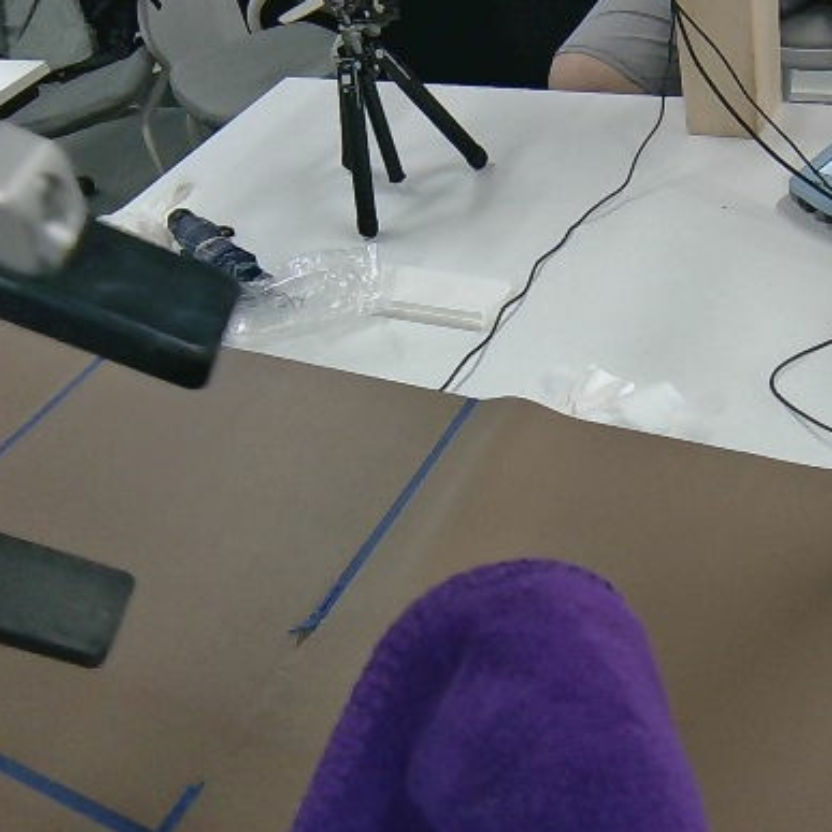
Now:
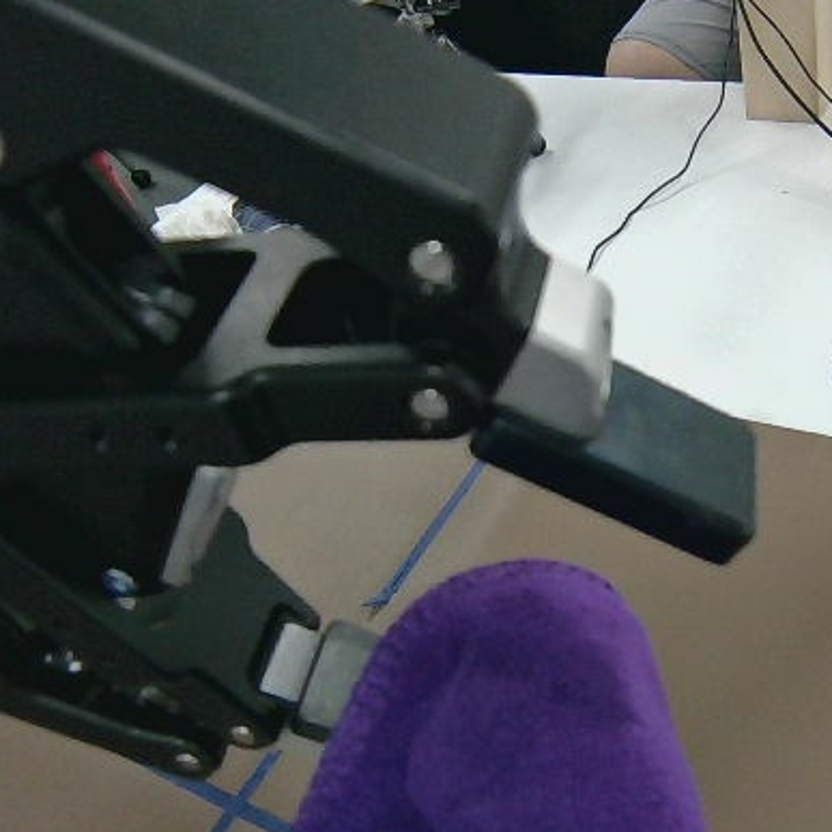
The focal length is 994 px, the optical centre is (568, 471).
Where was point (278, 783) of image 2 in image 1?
[200, 817]
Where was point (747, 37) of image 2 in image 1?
[685, 52]
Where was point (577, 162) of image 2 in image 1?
[519, 175]
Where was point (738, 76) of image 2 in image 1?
[678, 90]
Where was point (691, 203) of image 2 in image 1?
[632, 218]
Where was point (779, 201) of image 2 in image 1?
[719, 216]
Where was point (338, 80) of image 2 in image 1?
moved
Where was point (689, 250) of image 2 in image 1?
[629, 265]
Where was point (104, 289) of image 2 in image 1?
moved
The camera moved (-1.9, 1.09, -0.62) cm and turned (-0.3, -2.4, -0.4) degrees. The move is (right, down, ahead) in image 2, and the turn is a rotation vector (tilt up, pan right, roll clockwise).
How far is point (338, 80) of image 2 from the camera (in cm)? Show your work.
Match in image 1: it moved, so can't triangulate
Depth ≈ 15.1 cm
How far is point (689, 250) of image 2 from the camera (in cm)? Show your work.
Match in image 1: (629, 265)
Lens distortion: small
Without the rotation = (629, 265) rotated by (0.3, 2.4, 0.4) degrees = (672, 259)
Disparity in x = 672 - 689 = -17 px
Pixels from centre = 672 - 568 = 104 px
Depth = (focal length × move right - pixels from centre × move ahead) / disparity = (994 × (-1.9) - 104 × (-0.62)) / (-17) = (-1888.6 - (-64.48)) / (-17) = -1824.12 / (-17) = 107.3 cm
